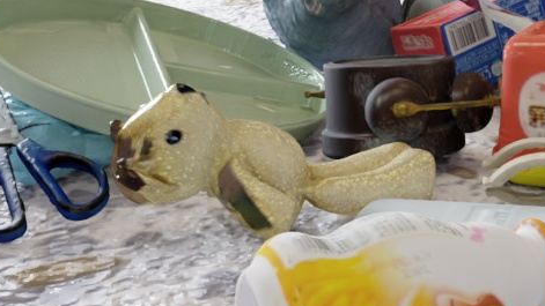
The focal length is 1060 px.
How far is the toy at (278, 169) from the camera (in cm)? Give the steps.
Edges: (130, 116), (430, 198)
True span ≈ 14.9 cm
Apparent span = √((430 - 130)² + (198 - 116)²) = 311 px
Distance from the camera = focal length × true span / apparent span = 1060 × 14.9 / 311 = 50.8 cm
